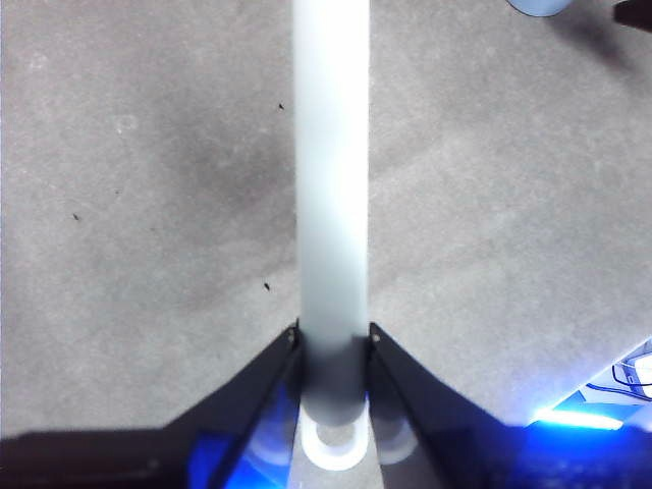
Operator: Depth of the surface at (429, 121) from the viewer? Round it.
Robot: 12 inches
Operator: Depth of the surface at (103, 137) from the viewer? Round it.
Robot: 12 inches
Operator: Depth of the surface at (6, 329) from the viewer? Round it.
Robot: 11 inches
Operator: Depth of the surface at (375, 63) from the viewer? Round it.
Robot: 13 inches
Operator: Depth of the surface at (391, 194) from the viewer? Round it.
Robot: 12 inches
Operator: Depth of the surface at (38, 128) from the viewer? Round it.
Robot: 12 inches
